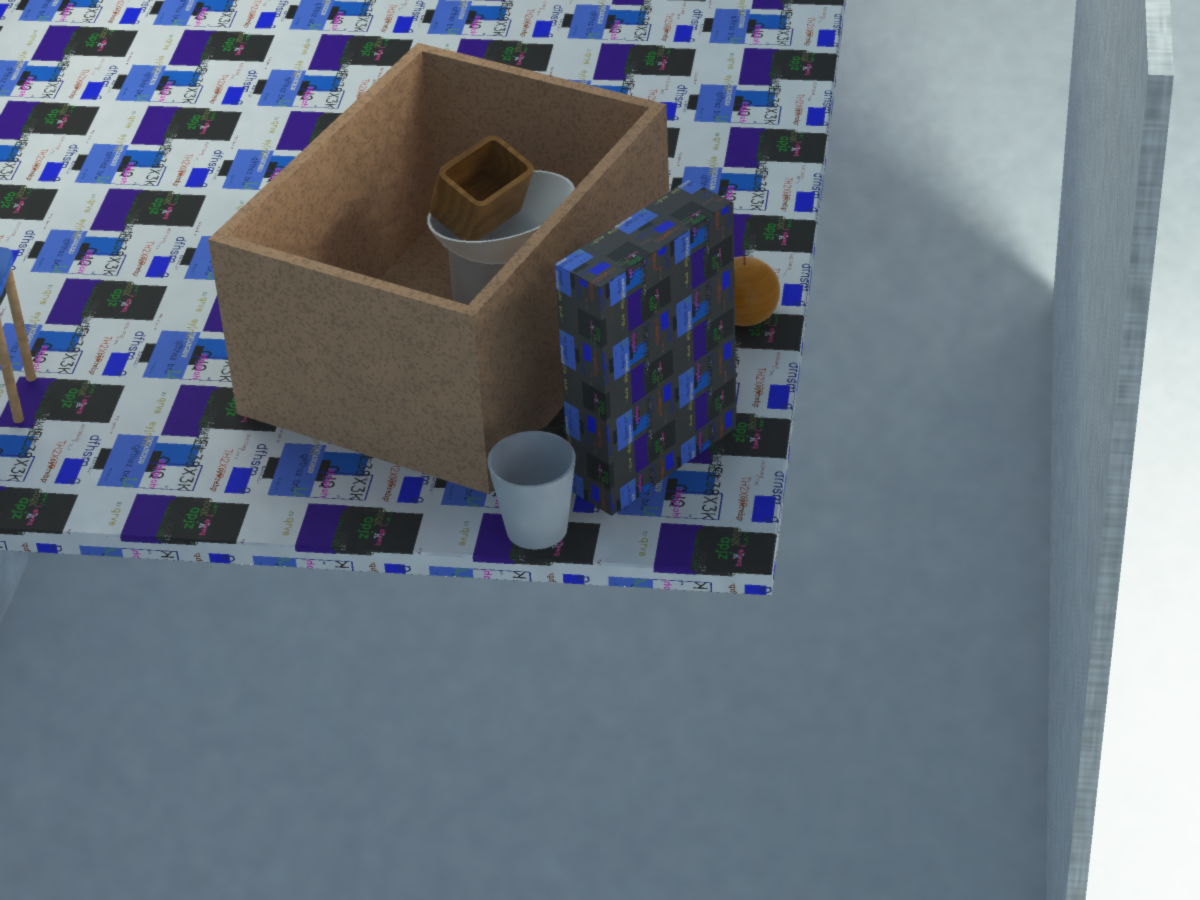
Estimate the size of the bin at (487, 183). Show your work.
True size ≈ 11.2 cm
Opposite edges: (437, 219), (524, 158)
Apparent size = √((524 − 437)² + (219 − 158)²) = 106 px
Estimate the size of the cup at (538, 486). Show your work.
True size ≈ 11.2 cm
Opposite edges: (523, 432), (554, 544)
Apparent size = √((554 − 523)² + (544 − 432)²) = 116 px
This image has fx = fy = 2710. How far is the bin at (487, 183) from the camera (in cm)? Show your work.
Depth = focal length × true size ÷ apparent size = 2710 × 11.2 ÷ 106 = 286.3 cm
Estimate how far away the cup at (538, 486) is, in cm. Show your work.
Depth = focal length × true size ÷ apparent size = 2710 × 11.2 ÷ 116 = 261.7 cm
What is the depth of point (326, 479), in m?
2.709
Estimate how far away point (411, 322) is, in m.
2.586
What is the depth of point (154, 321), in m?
2.925
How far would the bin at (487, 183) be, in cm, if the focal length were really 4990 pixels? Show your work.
Depth = focal length × true size ÷ apparent size = 4990 × 11.2 ÷ 106 = 527.2 cm
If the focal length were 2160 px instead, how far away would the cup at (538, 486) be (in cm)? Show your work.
Depth = focal length × true size ÷ apparent size = 2160 × 11.2 ÷ 116 = 208.6 cm
